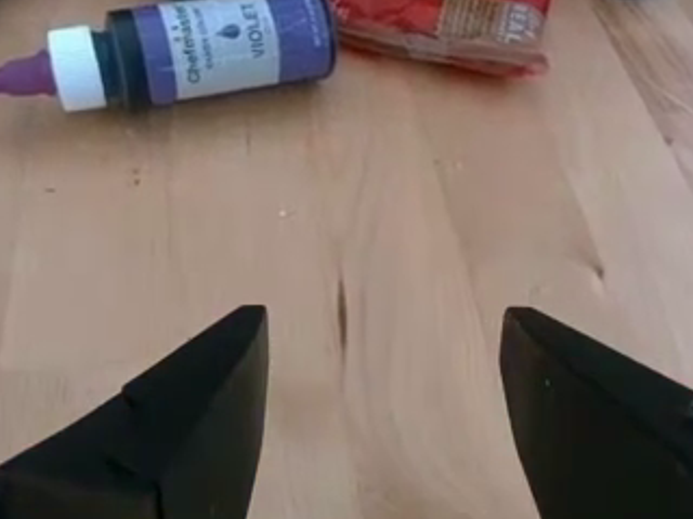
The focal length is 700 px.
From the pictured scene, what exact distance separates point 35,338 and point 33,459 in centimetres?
14.8

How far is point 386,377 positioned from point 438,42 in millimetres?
133

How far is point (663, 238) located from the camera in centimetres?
24.9

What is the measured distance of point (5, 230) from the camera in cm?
21.4

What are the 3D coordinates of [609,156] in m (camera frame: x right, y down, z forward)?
(0.100, -0.039, 0.268)

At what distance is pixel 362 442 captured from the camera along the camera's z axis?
0.637 ft

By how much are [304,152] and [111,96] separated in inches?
2.68

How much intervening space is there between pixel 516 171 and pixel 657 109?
3.04 inches

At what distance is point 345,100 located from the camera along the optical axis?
26.5cm

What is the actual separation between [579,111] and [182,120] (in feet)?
0.508

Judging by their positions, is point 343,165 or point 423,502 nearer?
point 423,502

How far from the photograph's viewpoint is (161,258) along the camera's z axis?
21.7cm

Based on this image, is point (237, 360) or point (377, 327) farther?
point (377, 327)

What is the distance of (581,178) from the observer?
0.850 ft

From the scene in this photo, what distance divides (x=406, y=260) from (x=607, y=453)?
0.503 ft

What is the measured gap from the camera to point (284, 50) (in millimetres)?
234

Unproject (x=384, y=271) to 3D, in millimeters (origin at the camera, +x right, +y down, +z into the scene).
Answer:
(12, 3, 225)

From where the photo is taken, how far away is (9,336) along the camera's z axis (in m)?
0.196

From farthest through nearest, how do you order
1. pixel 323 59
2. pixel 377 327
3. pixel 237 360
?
pixel 323 59 → pixel 377 327 → pixel 237 360

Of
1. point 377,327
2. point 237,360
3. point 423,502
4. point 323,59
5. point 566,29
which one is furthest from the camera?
point 566,29

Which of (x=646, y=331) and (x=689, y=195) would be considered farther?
(x=689, y=195)

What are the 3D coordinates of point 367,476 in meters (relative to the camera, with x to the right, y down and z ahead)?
(0.005, 0.057, 0.189)

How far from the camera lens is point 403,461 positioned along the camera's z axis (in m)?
0.193
